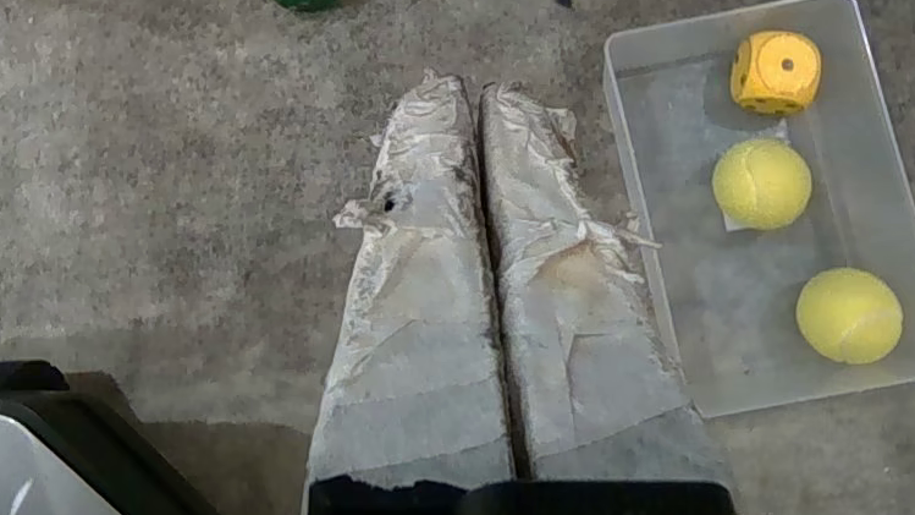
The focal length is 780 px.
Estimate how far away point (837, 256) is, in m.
0.583
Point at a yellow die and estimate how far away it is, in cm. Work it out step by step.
Position in the image: (773, 78)
Endpoints: (775, 31), (775, 115)
Apparent size = 115 - 31 = 84 px
Real size ~ 6.4 cm
Distance from the camera = focal length * real size / apparent size = 780 * 6.4 / 84 = 59.4 cm
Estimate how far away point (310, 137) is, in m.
0.640
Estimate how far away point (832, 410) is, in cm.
57.6
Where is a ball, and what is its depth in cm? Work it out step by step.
Position in the image: (849, 307)
Endpoints: (849, 268), (849, 363)
Apparent size = 363 - 268 = 95 px
Real size ~ 6.5 cm
Distance from the camera = focal length * real size / apparent size = 780 * 6.5 / 95 = 53.4 cm
